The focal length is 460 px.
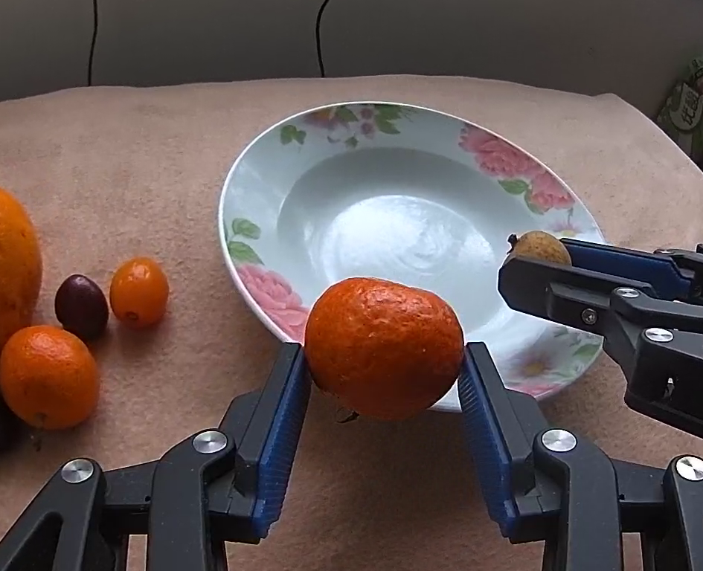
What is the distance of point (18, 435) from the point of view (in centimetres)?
12.7

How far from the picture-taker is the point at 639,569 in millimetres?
126

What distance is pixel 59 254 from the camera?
7.04 inches

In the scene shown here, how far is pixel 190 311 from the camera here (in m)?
0.177

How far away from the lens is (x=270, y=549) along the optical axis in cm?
12.5

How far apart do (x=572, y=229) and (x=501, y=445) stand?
167 millimetres

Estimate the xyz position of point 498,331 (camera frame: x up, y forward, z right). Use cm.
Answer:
(-2.0, 18.8, 6.2)

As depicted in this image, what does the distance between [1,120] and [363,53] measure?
1.178ft

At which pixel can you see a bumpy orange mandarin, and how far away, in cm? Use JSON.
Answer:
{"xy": [384, 346], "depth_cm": 10.0}

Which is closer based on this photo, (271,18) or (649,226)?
(649,226)

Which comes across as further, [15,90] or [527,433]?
[15,90]

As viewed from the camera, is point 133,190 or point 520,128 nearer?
point 133,190

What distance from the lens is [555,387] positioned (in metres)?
0.145

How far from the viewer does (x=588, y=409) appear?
0.172m

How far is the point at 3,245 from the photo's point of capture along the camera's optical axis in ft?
0.398

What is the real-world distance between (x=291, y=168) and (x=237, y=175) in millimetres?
32

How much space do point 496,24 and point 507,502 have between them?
541 millimetres

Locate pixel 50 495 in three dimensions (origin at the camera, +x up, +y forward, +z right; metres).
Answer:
(-0.038, 0.061, -0.053)
